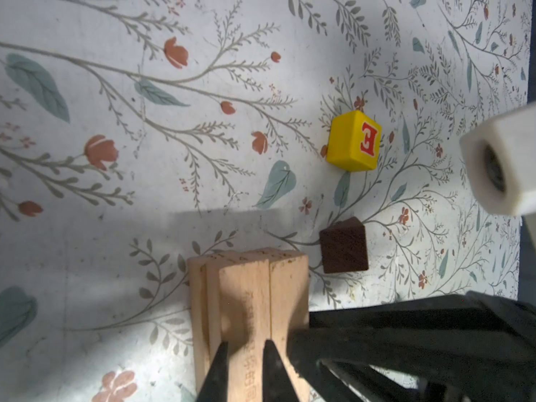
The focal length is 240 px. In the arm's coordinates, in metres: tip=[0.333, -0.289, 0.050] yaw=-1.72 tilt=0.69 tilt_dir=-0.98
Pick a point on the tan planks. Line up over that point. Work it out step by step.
Tan planks: pixel (248, 291)
Where the gripper would land: (234, 347)
Gap right in the picture ≈ 0.006 m
Gap up in the picture ≈ 0.020 m
Picture right, in the arm's axes = (cos(yaw), sin(yaw)) = (cos(-1.72), sin(-1.72)) = (-0.149, -0.989)
Picture up, in the arm's axes = (-sin(yaw), cos(yaw)) = (0.989, -0.149)
Move = gap right × picture right + gap up × picture up = 0.006 × (-0.149, -0.989) + 0.020 × (0.989, -0.149) = (0.019, -0.009) m
New position = tip + move = (0.333, -0.289) + (0.019, -0.009) = (0.352, -0.298) m
Distance to move = √(0.019² + (-0.009)²) = 0.021 m
Lined up to begin with (within 0.02 m)? 0.021 ≥ 0.02, so no
